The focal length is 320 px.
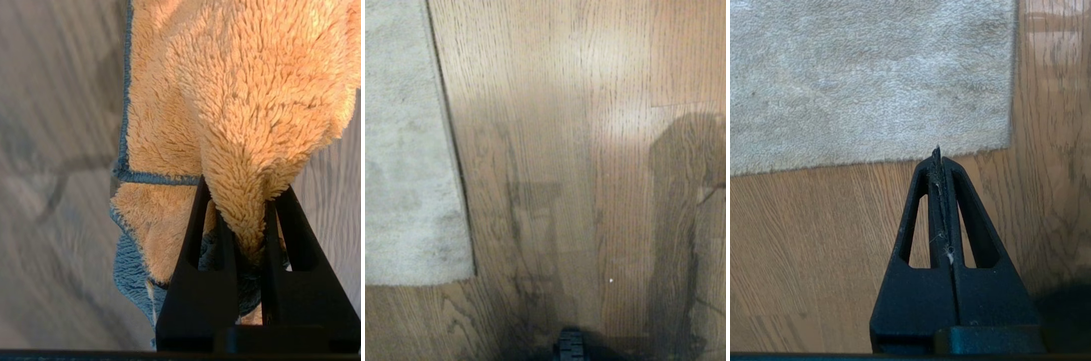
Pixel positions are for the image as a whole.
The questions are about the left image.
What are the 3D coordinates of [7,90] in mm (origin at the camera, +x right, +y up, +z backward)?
(-88, 46, -173)

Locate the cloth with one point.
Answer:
(244, 100)

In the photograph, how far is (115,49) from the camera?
0.531 feet

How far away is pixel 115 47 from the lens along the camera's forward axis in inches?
6.37

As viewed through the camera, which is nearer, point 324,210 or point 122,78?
point 122,78

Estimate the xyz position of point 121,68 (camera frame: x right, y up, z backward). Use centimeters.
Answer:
(-3.0, 5.7, -16.8)

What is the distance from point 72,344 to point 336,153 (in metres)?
0.31

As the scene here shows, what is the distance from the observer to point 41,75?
16.9cm

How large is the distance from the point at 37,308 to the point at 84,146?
17.5cm

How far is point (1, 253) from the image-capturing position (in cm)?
24.5

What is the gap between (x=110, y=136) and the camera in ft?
0.63

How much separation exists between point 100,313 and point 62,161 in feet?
0.55

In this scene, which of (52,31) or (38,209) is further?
(38,209)

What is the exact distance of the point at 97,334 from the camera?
323mm

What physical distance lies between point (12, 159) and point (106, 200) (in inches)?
2.35

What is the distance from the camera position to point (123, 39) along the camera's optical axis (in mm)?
160

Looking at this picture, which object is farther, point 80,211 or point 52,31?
point 80,211

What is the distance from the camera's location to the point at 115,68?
16.8 centimetres
